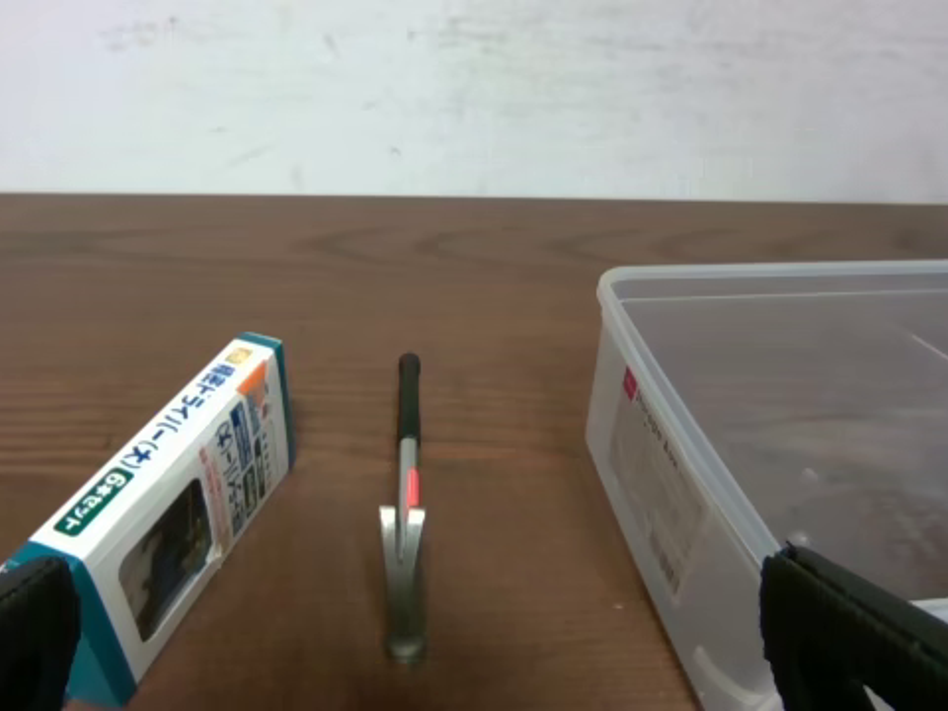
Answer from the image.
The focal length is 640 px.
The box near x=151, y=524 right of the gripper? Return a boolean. false
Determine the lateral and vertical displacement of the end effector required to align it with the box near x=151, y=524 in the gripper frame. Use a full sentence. To center the box near x=151, y=524 on the tool axis, the gripper moves 0.099 meters left and 0.075 meters down.
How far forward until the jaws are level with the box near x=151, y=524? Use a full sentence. Depth-wise, along the approach, the box near x=151, y=524 lies in front of the fingers by 0.100 meters.
